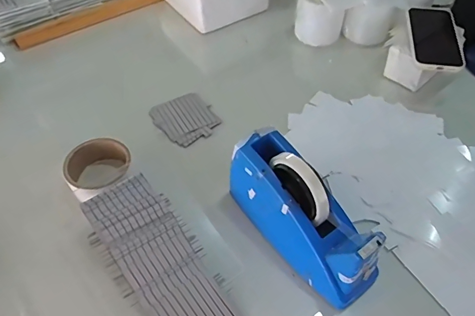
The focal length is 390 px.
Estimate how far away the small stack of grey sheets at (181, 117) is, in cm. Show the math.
Opposite edges: (160, 130), (210, 106)
True size ≈ 8.8 cm
Size in pixels = √((210 − 160)² + (130 − 106)²) = 55 px
Depth = focal length × true size / size in pixels = 390 × 8.8 / 55 = 62.4 cm
